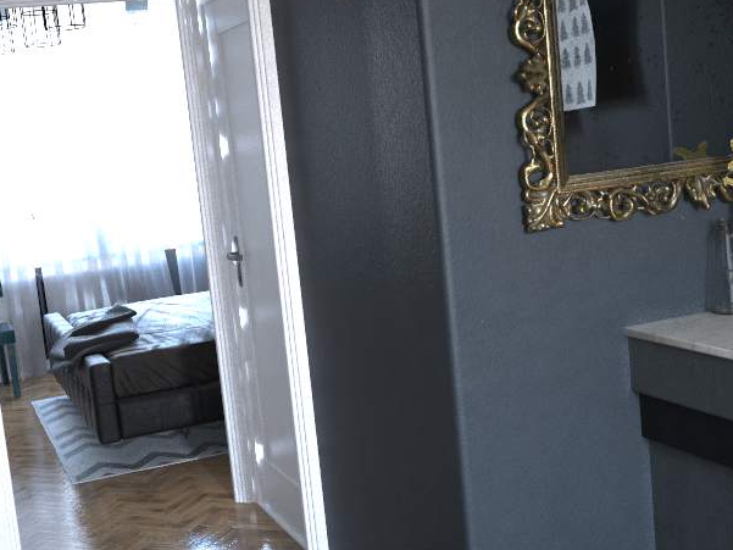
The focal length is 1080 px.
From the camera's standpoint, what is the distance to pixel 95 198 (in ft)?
25.7

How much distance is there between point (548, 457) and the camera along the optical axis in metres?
2.83

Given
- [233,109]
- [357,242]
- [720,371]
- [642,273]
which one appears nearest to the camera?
[720,371]

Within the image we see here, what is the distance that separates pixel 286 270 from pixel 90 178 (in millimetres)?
4536

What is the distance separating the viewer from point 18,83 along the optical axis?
7.61 meters

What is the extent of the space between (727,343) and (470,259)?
0.63 meters

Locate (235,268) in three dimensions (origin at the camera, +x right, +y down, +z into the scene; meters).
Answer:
(-0.55, -0.03, 4.50)

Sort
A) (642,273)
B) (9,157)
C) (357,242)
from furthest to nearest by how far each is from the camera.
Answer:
(9,157) → (357,242) → (642,273)

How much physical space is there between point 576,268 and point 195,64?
2.22m

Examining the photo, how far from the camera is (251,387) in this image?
178 inches

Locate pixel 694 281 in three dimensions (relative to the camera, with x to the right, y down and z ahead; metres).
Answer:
(0.88, 0.02, 2.96)

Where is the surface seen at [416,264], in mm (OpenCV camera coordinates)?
(128, -28, 2808)

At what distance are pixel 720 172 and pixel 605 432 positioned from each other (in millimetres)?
761

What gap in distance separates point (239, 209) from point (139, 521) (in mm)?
1415

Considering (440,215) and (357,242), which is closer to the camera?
(440,215)

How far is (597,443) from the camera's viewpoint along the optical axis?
2.89m

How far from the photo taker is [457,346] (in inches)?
106

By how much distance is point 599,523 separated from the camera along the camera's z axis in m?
2.91

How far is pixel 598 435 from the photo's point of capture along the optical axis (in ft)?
9.47

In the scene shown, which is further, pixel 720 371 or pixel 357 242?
pixel 357 242

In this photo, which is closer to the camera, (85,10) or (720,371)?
(720,371)

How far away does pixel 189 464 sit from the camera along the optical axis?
17.5ft

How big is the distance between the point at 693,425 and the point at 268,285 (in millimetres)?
1856
